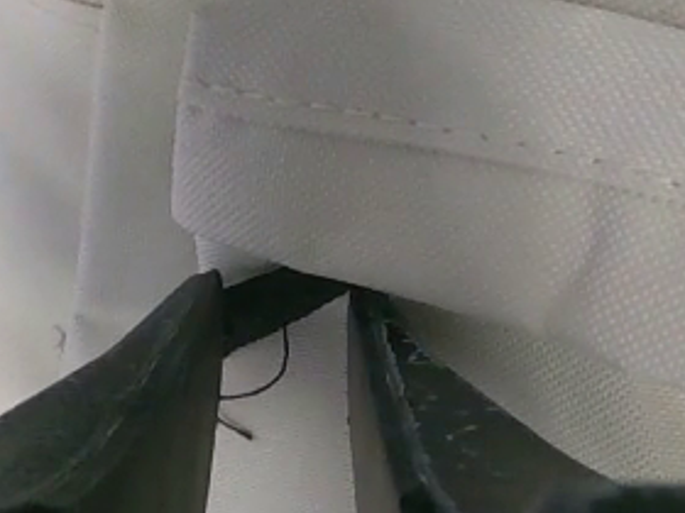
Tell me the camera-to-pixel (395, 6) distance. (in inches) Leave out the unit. 4.9
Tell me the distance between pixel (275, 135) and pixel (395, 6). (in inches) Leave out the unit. 0.9
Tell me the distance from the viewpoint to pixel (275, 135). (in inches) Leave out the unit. 5.1
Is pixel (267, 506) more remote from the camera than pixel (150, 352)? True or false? true
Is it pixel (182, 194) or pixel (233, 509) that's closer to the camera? pixel (182, 194)
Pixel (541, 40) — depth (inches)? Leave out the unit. 4.7
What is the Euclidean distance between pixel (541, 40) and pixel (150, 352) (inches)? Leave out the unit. 2.4
